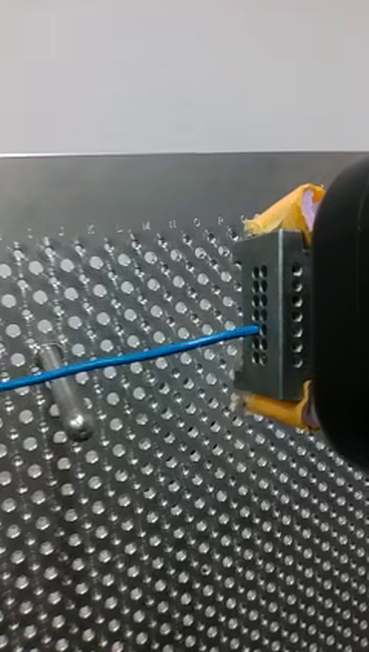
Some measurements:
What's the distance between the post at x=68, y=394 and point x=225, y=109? Roughly 25.3 centimetres.
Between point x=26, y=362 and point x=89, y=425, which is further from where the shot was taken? It's point x=26, y=362.
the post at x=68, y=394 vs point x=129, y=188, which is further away It's point x=129, y=188.
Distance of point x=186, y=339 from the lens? That's 35.7 centimetres.
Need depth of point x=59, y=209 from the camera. Point x=59, y=209 sits about 31.2 centimetres away.
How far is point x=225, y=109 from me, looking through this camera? Looks like 35.0 centimetres.
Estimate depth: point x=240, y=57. About 34.9 centimetres.
